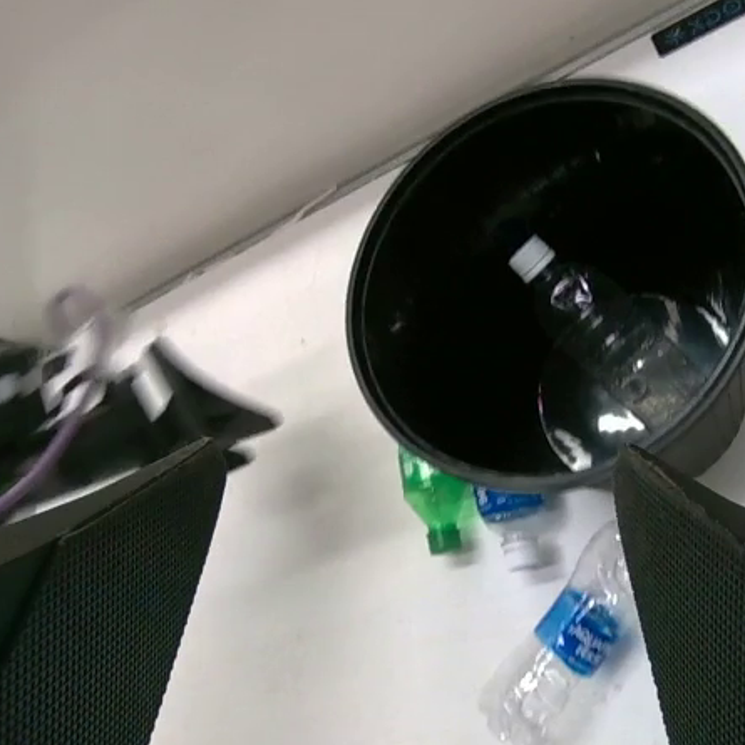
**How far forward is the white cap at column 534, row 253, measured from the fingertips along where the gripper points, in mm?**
300 mm.

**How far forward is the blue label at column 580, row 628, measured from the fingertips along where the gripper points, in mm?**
86 mm.

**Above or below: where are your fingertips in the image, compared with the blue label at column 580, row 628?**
Above.

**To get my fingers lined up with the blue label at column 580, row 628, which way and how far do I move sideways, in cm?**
Right by 10.9 cm.

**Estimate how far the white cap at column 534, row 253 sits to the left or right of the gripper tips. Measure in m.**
Right by 0.072 m.

